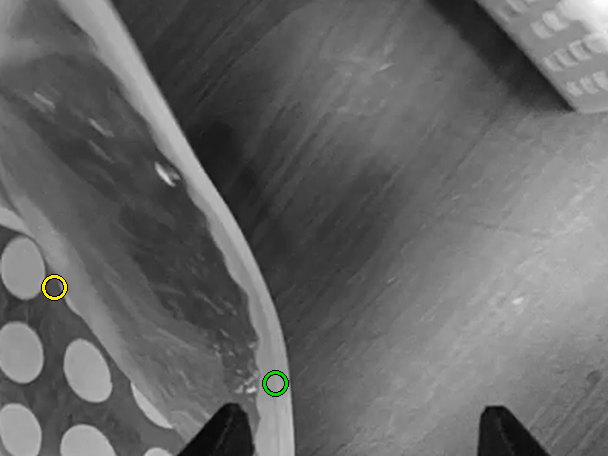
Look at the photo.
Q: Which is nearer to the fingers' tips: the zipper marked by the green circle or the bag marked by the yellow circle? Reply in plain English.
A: The fingertips lie closer to one of the zipper marked by the green circle and the bag marked by the yellow circle: the zipper.
